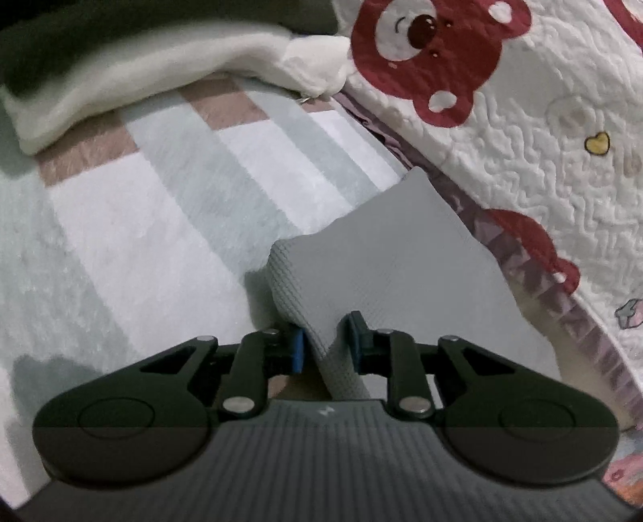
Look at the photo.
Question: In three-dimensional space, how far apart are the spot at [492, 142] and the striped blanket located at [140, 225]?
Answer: 15.3 in

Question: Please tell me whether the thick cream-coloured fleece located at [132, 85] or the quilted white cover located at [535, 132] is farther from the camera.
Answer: The quilted white cover

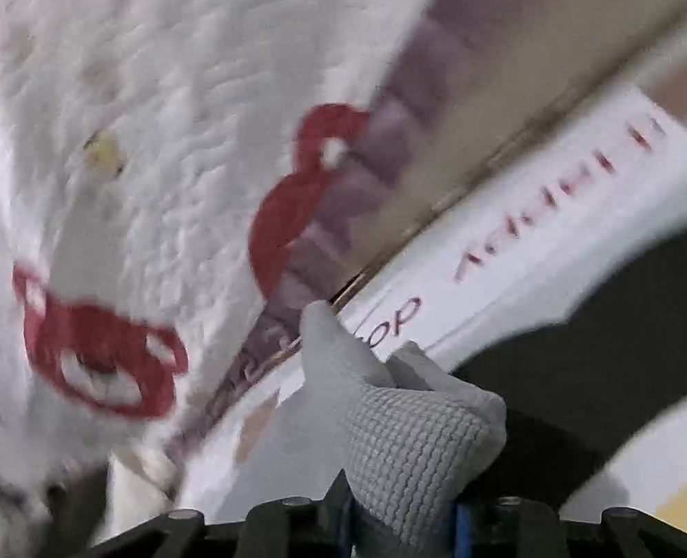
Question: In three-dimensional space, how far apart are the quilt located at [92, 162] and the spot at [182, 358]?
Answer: 9.2 in

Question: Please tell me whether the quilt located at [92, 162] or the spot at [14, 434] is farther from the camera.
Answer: The spot at [14, 434]

